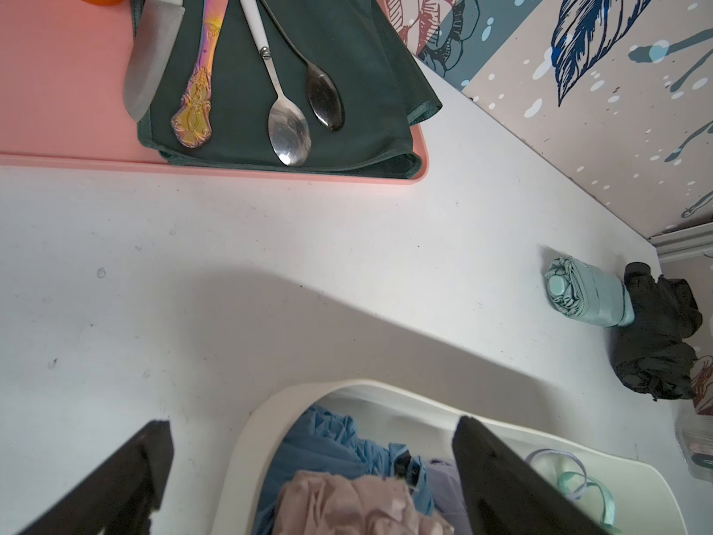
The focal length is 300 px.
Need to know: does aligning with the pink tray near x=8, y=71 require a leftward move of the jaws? Yep
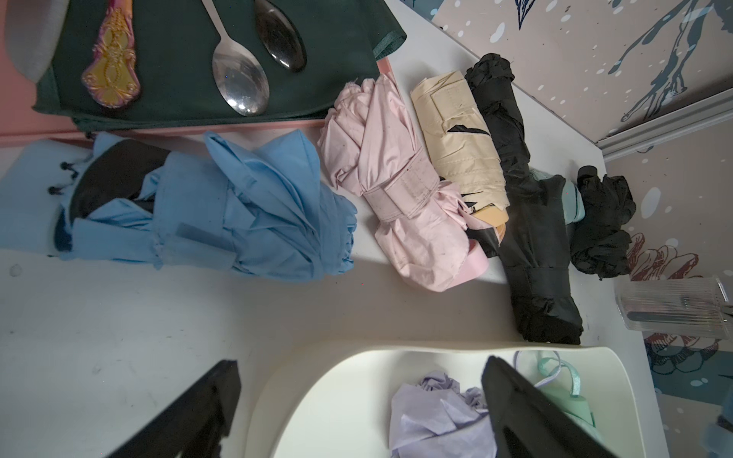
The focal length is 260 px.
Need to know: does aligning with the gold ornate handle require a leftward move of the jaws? Yep
